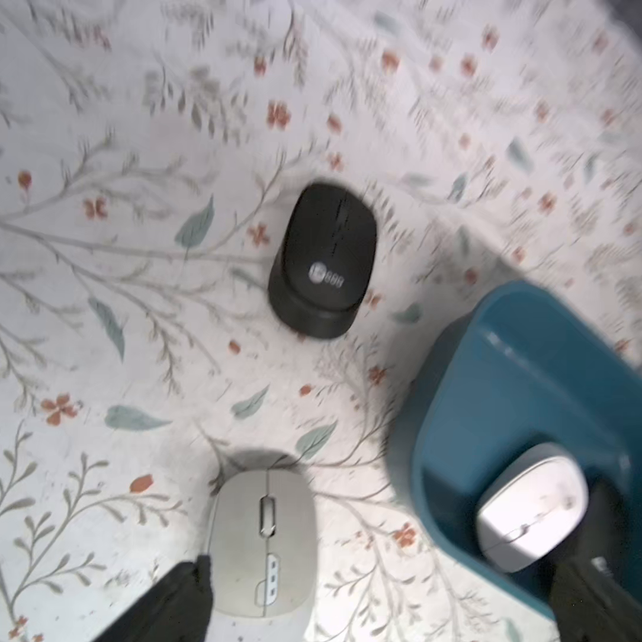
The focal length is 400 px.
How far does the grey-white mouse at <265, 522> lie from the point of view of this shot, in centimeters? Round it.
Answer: approximately 21 centimeters
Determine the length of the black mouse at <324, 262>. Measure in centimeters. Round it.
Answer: approximately 9 centimeters
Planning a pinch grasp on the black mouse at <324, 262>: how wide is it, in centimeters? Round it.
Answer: approximately 6 centimeters
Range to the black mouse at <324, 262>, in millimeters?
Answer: approximately 236 millimeters
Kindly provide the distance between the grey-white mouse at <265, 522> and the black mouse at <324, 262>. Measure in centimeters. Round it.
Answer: approximately 14 centimeters
